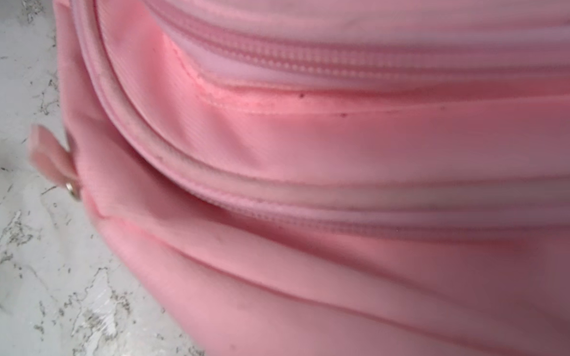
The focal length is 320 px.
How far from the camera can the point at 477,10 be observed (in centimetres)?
8.6

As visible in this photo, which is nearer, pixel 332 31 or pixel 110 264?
pixel 332 31

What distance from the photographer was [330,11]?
8.7cm

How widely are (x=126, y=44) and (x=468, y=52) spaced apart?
101 mm

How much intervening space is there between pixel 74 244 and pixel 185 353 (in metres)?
0.07

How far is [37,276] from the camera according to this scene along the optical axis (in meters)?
0.13

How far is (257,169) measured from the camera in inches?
3.55

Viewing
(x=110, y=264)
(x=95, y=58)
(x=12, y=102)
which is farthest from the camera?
(x=12, y=102)

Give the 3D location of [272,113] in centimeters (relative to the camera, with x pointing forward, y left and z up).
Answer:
(9.4, 0.4, 1.6)

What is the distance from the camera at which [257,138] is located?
93mm

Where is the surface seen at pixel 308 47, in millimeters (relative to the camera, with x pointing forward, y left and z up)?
(87, -5, 30)

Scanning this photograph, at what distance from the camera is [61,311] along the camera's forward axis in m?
0.12

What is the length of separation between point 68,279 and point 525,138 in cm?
16.2

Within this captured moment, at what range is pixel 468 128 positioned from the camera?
87 millimetres

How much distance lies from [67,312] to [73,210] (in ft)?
0.14

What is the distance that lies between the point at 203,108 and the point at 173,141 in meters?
0.01

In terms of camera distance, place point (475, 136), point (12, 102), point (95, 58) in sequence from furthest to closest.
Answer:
point (12, 102) > point (95, 58) > point (475, 136)

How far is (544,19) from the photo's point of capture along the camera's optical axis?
3.34 inches

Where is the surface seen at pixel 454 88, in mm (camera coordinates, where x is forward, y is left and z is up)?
(89, -40, 19)

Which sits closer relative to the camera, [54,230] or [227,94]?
[227,94]

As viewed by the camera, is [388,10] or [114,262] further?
[114,262]

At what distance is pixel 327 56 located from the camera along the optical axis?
0.287 feet

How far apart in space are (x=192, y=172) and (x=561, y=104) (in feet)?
0.30
